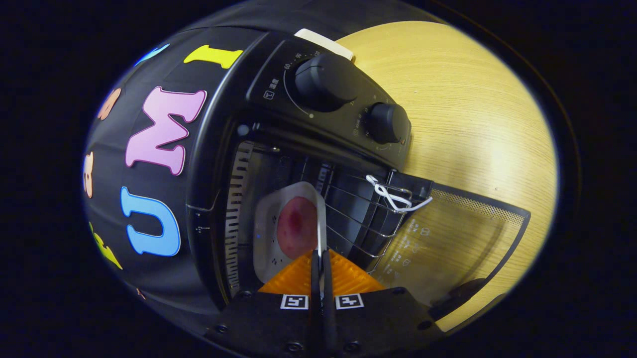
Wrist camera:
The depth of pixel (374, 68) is 22.1 cm.
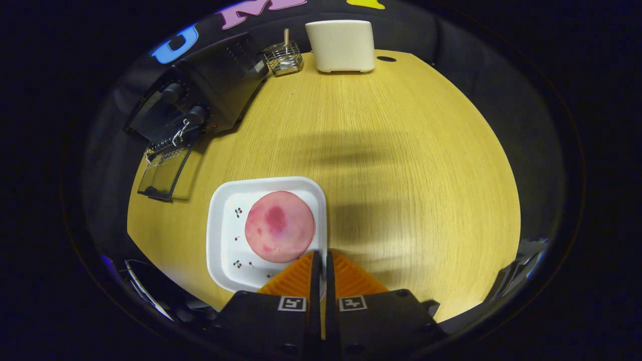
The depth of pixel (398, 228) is 15.1 cm.
